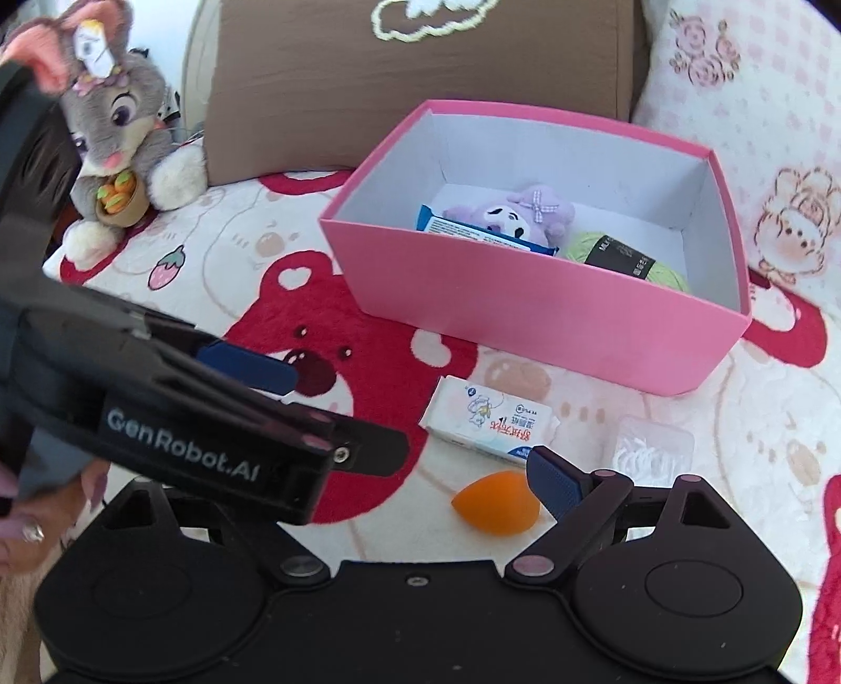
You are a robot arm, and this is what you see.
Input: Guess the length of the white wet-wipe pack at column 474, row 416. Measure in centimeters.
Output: 8.3 centimeters or so.
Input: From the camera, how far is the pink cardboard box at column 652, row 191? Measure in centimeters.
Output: 29.7 centimeters, roughly.
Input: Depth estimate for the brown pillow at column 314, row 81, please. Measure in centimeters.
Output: That's 36.7 centimeters.
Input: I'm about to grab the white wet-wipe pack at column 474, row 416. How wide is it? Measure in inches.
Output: Maybe 1.6 inches.
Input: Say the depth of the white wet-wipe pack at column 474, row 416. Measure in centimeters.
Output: 24.9 centimeters, roughly.
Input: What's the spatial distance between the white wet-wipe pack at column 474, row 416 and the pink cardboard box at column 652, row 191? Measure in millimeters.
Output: I get 277 millimeters.
